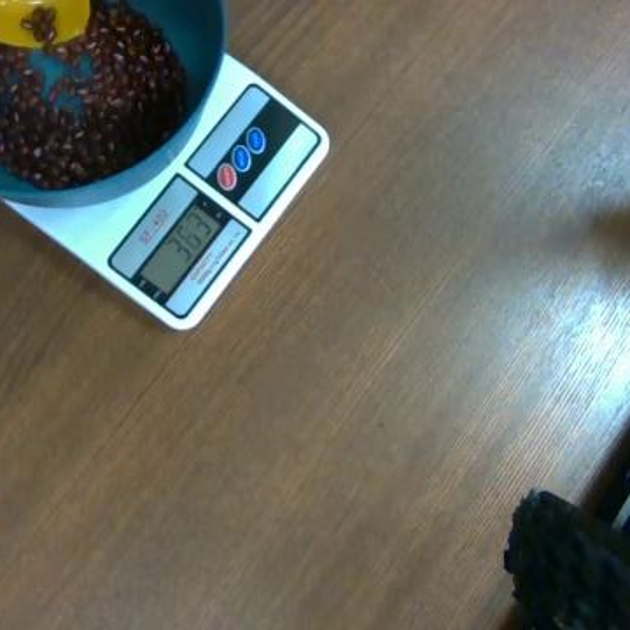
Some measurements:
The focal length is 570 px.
To face the yellow scoop at <6, 28> head-on, the hand should translate 134 mm left and 77 mm up.
The fingertips would draw level with the yellow scoop at <6, 28> after a forward move of 264 mm.
Relative to the gripper, the scale at <170, 238> is on the left.
In the gripper's forward direction, the gap from the tips to the scale at <170, 238> measures 244 mm.
